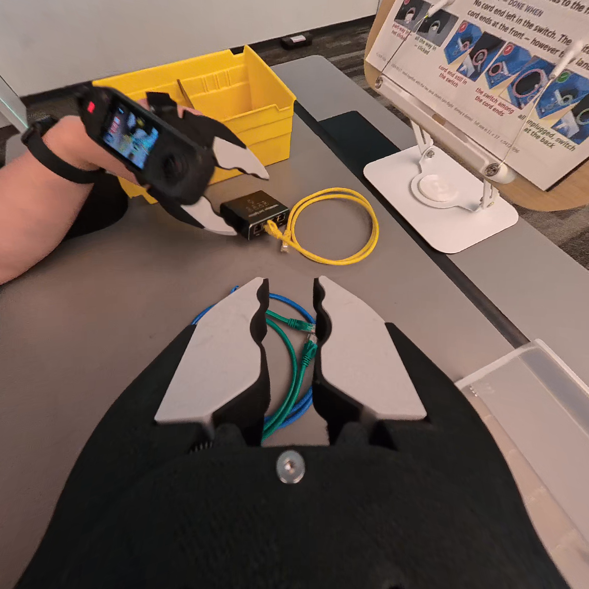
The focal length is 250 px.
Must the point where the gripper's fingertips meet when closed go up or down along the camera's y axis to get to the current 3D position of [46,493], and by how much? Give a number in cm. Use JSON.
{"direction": "down", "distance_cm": 20.5}

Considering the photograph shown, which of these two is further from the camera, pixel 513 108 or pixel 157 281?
pixel 157 281

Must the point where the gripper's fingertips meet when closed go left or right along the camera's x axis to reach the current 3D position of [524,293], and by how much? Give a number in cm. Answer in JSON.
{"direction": "right", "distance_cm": 31.4}

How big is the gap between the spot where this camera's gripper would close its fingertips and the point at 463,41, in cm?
32.2

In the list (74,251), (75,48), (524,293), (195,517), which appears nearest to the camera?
(195,517)

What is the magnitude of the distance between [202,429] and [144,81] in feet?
1.99

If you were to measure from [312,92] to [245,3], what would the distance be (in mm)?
2499

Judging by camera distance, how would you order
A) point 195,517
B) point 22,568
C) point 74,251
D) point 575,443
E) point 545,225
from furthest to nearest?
point 545,225 → point 74,251 → point 575,443 → point 22,568 → point 195,517

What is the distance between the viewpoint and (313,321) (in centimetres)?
31.8

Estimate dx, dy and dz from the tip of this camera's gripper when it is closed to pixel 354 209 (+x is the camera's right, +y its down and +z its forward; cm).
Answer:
(10.1, -13.6, 26.6)

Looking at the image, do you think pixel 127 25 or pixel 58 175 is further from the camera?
pixel 127 25

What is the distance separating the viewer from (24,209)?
0.29 m

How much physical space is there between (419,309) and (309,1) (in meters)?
3.29

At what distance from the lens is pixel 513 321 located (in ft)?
1.04

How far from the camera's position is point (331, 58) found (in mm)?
2256

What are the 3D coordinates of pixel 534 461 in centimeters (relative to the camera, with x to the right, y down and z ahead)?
(24.4, 16.9, 25.1)

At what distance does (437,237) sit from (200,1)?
2881 mm

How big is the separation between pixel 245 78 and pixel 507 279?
0.59 m

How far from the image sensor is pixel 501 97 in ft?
0.77

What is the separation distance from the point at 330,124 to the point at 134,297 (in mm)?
503

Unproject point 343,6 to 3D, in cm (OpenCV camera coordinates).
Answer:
(47.6, -278.2, 238.8)

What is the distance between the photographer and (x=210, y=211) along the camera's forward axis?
300 millimetres

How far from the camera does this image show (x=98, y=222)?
394mm

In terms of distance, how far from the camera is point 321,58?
653mm

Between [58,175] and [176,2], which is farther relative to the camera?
[176,2]

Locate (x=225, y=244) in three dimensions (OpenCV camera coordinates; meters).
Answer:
(-0.107, -0.077, 0.383)

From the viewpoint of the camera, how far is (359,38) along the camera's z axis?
2.44 meters
